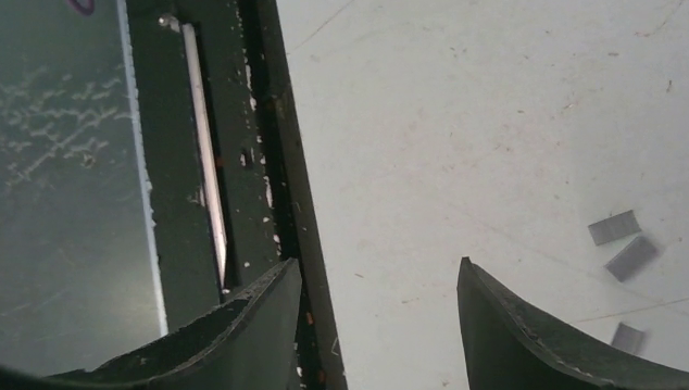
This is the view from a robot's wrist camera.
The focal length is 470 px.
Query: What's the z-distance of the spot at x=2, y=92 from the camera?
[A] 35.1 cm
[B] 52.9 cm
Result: [B] 52.9 cm
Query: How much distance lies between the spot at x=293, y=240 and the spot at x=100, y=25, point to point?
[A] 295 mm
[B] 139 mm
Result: [A] 295 mm
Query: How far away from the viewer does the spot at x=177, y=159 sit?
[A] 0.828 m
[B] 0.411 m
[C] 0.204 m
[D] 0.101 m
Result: [B] 0.411 m
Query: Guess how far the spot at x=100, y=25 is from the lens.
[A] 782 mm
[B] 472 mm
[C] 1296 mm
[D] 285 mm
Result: [B] 472 mm
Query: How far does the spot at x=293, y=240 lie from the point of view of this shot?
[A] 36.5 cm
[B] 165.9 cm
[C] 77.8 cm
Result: [A] 36.5 cm
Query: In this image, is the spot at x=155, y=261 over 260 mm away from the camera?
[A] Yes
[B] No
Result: [A] Yes
